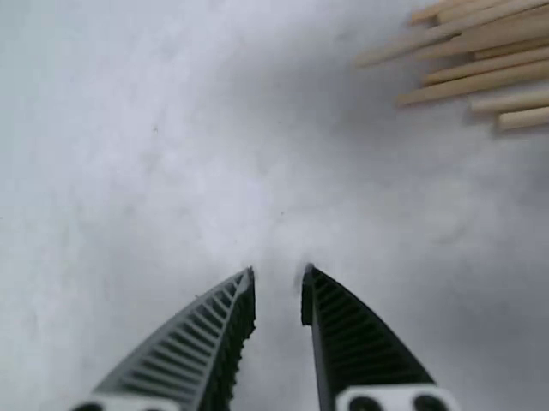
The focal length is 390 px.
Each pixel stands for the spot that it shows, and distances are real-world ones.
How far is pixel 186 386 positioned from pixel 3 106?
0.818 ft

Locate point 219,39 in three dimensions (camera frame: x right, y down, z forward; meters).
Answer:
(-0.030, -0.090, 0.208)

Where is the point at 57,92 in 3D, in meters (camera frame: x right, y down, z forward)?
(-0.131, -0.070, 0.236)

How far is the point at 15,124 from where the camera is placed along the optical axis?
24.4cm

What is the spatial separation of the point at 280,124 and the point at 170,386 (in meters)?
0.130

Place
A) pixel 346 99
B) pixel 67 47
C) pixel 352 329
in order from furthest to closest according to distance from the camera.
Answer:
1. pixel 67 47
2. pixel 346 99
3. pixel 352 329

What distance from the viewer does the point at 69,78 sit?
0.234m

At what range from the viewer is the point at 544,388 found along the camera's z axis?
5.33 inches

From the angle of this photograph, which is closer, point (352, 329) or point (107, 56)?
point (352, 329)

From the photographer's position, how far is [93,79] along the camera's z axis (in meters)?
0.228

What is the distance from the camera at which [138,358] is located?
9.2 cm

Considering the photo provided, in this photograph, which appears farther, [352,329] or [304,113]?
[304,113]

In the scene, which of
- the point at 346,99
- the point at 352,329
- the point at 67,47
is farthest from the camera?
the point at 67,47

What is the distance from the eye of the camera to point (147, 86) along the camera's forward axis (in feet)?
0.710

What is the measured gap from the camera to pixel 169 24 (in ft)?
0.721

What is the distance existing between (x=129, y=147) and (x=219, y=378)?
15.7cm

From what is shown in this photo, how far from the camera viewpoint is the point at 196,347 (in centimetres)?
9.8

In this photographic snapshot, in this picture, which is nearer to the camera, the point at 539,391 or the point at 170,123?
the point at 539,391

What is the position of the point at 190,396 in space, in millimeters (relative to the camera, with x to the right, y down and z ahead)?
(-18, 40, 82)

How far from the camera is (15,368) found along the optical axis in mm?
208

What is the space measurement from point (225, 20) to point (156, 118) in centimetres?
6.5

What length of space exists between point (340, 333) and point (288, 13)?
6.36 inches
